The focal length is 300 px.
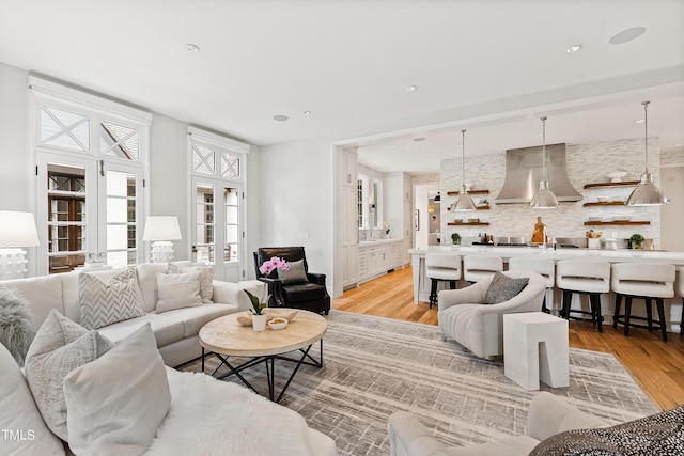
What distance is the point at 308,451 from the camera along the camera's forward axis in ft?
3.39

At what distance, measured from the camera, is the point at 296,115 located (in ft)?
14.3

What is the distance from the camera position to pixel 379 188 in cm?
871

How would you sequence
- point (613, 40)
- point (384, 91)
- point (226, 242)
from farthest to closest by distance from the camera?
1. point (226, 242)
2. point (384, 91)
3. point (613, 40)

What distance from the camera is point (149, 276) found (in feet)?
9.92

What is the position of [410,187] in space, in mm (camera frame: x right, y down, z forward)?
(2186, -1288, 9414)

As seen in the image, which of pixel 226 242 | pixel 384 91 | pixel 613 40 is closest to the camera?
pixel 613 40

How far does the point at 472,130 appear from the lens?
4988mm

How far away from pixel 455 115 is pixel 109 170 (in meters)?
4.59

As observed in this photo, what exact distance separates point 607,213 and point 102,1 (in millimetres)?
7900

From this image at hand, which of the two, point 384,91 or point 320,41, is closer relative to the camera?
point 320,41

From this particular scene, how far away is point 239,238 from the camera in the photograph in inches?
221

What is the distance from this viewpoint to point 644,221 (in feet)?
18.0

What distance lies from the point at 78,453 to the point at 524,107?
4.63 m

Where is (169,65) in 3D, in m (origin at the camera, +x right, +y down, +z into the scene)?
(-1.74, -1.63, 2.99)

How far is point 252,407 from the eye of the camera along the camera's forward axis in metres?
1.23

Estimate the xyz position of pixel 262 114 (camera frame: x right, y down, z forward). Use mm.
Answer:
(-1160, -1650, 4324)

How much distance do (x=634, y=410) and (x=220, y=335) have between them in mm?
2893

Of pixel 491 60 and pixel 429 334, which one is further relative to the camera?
pixel 429 334

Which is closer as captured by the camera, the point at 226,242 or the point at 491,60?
the point at 491,60

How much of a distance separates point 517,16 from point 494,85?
4.00 feet

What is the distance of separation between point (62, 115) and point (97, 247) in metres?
1.55

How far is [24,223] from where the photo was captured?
252 cm
